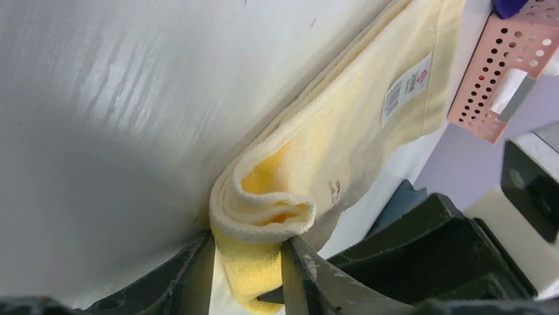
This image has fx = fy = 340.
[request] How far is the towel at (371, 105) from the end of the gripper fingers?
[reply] 10.3 cm
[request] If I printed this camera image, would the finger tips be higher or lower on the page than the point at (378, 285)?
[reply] higher
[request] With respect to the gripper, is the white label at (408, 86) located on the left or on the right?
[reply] right
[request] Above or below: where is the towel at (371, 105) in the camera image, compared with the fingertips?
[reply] above
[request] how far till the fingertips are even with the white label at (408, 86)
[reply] 10.5 cm
